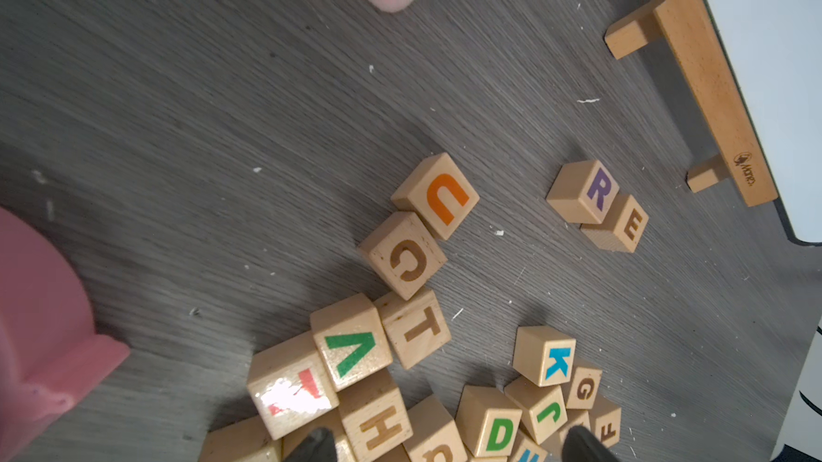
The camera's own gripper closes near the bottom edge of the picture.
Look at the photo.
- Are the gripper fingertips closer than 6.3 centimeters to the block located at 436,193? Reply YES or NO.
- NO.
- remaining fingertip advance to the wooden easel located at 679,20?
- 16.3 centimeters.
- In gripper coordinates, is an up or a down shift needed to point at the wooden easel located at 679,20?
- Up.
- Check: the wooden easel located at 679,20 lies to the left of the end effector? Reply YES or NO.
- NO.
